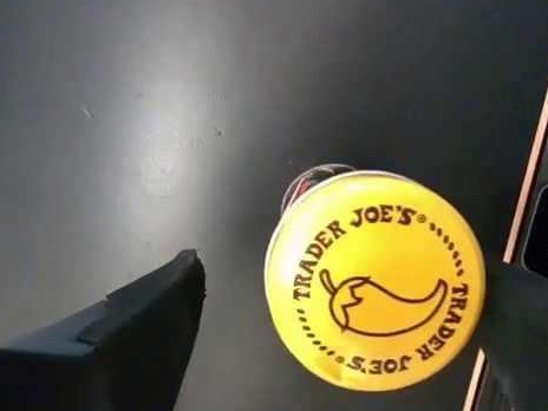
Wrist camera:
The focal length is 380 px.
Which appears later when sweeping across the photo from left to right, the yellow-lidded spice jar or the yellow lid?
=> the yellow lid
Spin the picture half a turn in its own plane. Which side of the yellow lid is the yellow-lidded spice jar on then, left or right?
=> right
